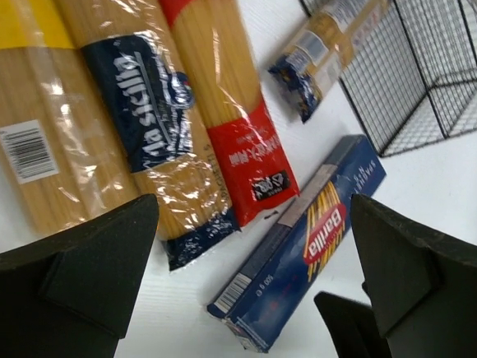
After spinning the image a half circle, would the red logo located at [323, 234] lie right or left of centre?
left
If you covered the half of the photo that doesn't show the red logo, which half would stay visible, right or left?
right
